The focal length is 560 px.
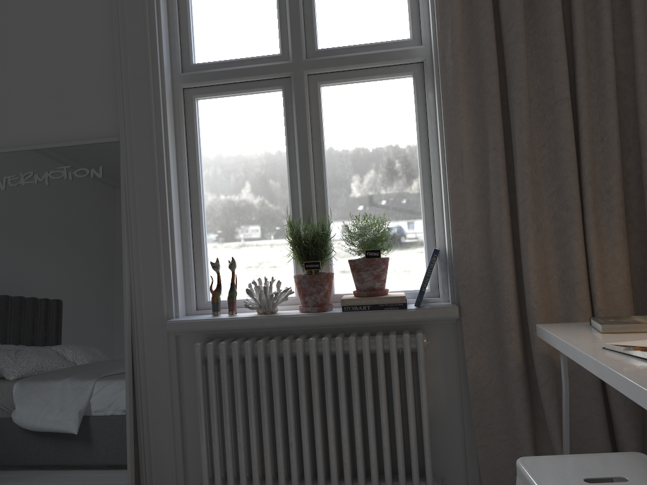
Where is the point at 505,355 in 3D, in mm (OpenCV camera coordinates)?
(616, 390, 1894)

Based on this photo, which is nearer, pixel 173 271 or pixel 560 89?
pixel 560 89

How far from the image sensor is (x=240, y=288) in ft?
7.51

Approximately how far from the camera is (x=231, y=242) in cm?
230

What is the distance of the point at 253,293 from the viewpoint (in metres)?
2.20

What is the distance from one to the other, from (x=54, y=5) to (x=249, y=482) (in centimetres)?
204

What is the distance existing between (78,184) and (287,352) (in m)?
1.08

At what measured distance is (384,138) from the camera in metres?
2.21

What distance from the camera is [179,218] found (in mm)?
2262

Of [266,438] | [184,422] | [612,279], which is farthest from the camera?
[184,422]

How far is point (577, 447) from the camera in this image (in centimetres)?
183

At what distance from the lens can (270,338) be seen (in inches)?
83.6

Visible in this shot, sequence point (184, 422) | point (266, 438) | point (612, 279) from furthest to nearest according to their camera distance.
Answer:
1. point (184, 422)
2. point (266, 438)
3. point (612, 279)

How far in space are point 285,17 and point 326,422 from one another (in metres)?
1.59

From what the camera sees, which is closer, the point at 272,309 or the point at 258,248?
the point at 272,309

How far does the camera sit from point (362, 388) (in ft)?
6.87

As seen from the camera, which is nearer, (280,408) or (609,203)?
(609,203)

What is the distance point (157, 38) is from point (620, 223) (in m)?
1.83

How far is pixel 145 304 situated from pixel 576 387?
1.59m

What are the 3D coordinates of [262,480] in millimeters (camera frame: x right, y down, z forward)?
(-224, 881, 2058)

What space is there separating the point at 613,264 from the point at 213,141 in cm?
156

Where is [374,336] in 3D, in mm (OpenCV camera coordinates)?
(183, 347, 2019)

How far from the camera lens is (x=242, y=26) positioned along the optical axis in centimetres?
230
